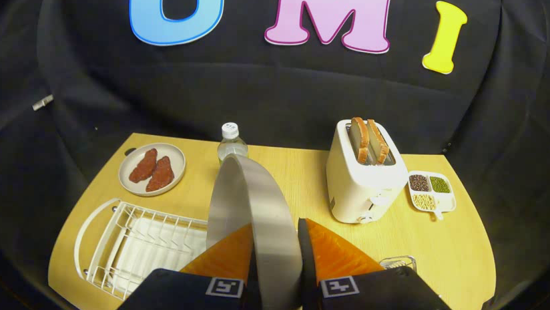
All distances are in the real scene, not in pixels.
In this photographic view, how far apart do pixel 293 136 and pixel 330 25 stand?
41.4cm

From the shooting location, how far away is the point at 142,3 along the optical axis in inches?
14.15

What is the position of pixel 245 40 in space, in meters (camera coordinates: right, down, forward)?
(-0.078, -0.329, 0.480)

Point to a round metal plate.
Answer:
[253,213]

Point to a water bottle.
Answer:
[230, 143]

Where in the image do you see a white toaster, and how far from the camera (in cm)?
[362, 179], 35.4 cm

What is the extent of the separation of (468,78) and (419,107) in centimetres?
29.8

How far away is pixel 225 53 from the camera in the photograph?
0.504m

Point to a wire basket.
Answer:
(398,263)

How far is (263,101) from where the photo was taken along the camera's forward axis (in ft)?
2.026

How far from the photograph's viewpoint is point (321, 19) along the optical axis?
43.6cm

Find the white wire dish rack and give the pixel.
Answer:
[133, 240]

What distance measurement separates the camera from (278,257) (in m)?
0.094

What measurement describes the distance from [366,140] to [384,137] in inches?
3.99

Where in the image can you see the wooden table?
[453,246]

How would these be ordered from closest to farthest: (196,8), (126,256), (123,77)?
(126,256), (196,8), (123,77)

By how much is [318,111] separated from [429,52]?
0.444m

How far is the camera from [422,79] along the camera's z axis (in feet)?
1.855

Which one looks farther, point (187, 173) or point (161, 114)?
point (161, 114)

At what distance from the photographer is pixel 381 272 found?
70mm

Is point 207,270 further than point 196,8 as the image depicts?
No

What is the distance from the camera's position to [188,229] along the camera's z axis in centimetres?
41.0

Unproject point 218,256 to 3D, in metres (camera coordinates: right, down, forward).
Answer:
(-0.029, 0.060, 0.098)
